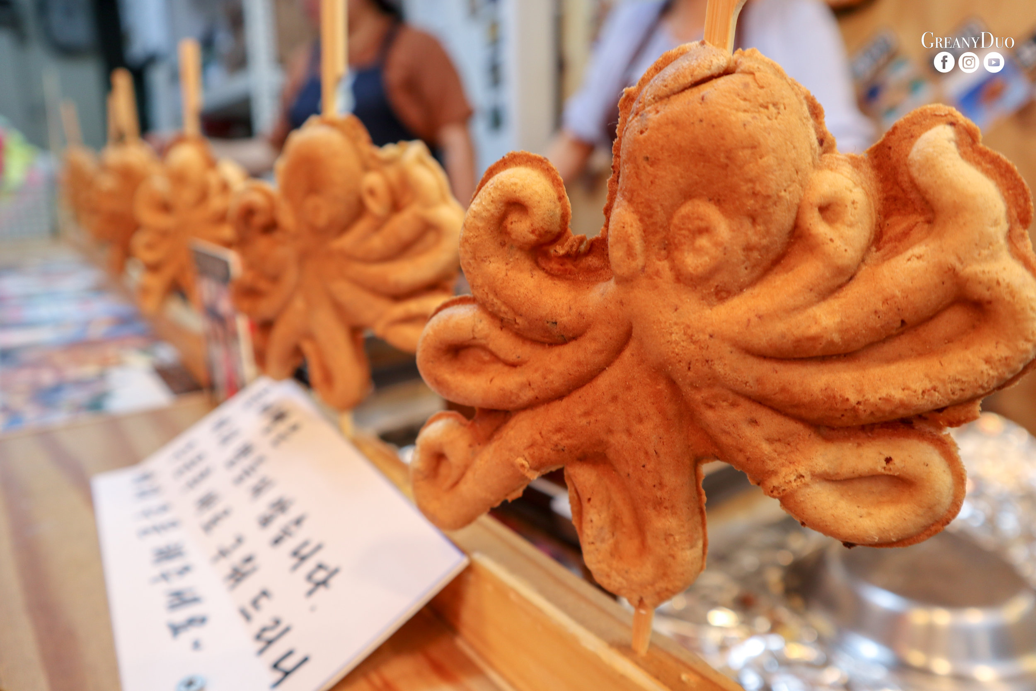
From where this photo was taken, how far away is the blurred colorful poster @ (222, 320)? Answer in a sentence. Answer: The distance from the camera to the blurred colorful poster @ (222, 320) is 608 millimetres.
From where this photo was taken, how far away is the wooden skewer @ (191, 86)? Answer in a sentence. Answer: The distance from the camera to the wooden skewer @ (191, 86) is 666 millimetres.
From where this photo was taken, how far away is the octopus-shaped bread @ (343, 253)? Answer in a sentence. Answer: The distance from the camera to the octopus-shaped bread @ (343, 253) is 456 millimetres.
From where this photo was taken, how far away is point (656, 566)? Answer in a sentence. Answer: The distance from the camera to point (656, 566) is 316 millimetres.
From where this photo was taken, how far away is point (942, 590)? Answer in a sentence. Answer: The distance from the camera to point (942, 590) is 434 millimetres.
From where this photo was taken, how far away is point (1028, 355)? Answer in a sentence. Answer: The distance from the camera to point (1028, 355) is 266 millimetres.
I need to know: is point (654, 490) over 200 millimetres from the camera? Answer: yes
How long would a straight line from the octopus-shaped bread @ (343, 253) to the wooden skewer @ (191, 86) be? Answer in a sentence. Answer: The Euclidean distance from the octopus-shaped bread @ (343, 253) to the wooden skewer @ (191, 86) measures 313 millimetres.
